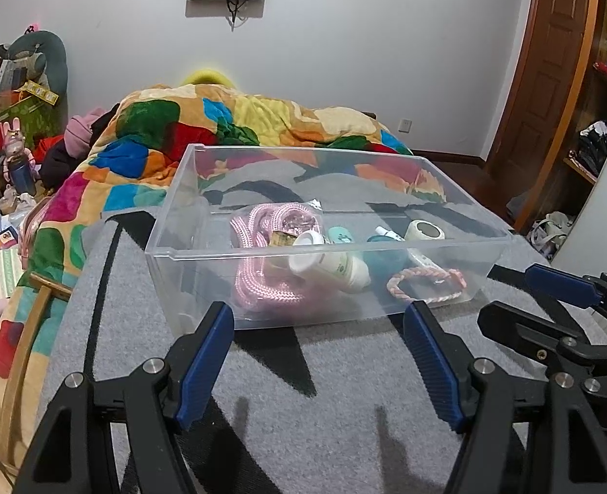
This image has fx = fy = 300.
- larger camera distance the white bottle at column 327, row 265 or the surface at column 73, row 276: The surface at column 73, row 276
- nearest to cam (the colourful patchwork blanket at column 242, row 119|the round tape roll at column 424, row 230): The round tape roll
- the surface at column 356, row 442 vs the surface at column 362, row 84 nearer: The surface at column 356, row 442
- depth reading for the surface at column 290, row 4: 1211 millimetres
